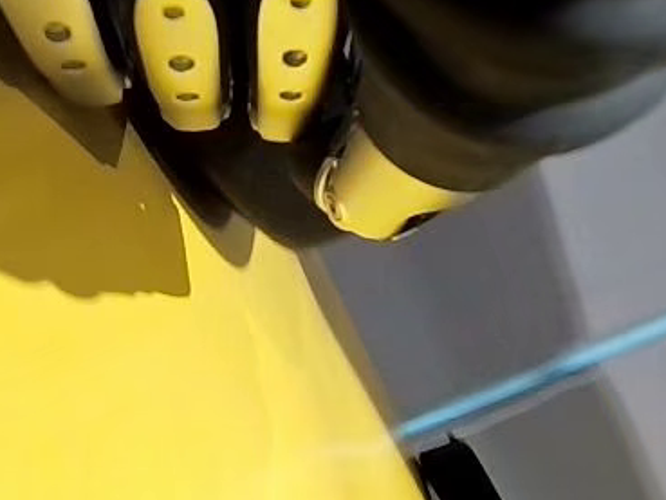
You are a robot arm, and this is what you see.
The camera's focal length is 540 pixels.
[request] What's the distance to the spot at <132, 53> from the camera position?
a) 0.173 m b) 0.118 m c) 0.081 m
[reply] c
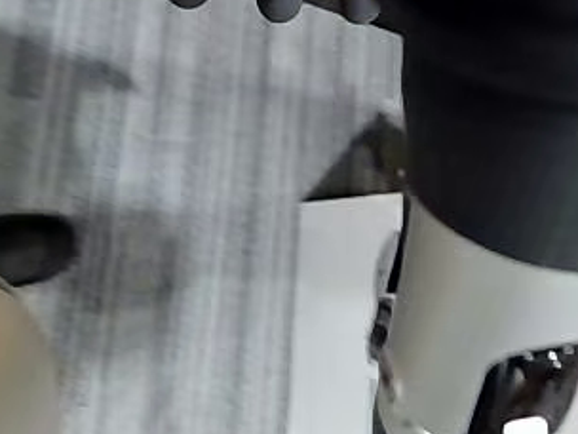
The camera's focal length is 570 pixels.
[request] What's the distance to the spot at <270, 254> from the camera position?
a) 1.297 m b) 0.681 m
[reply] b
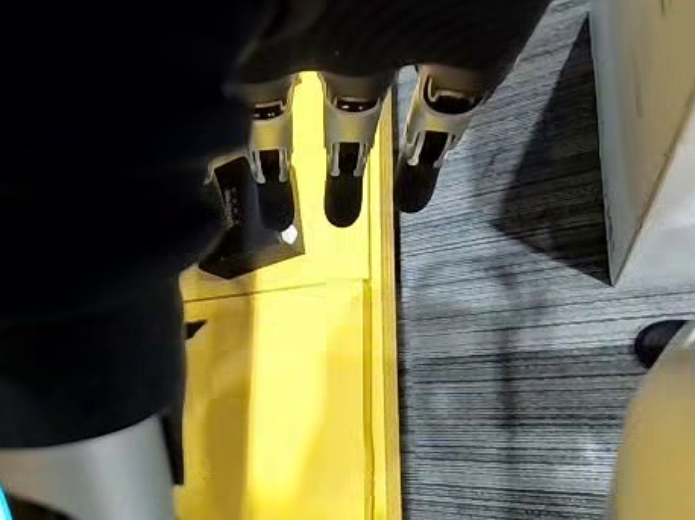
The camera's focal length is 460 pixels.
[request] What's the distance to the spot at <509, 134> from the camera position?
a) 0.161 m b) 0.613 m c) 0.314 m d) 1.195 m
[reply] b
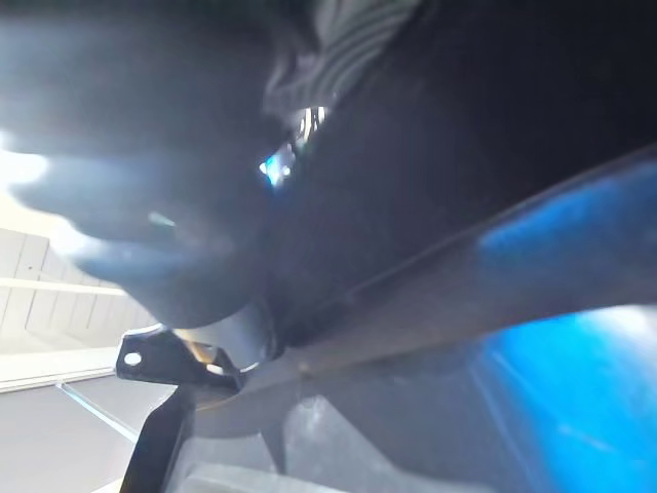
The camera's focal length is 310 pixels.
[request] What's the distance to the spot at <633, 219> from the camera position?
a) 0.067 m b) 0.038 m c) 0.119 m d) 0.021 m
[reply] a
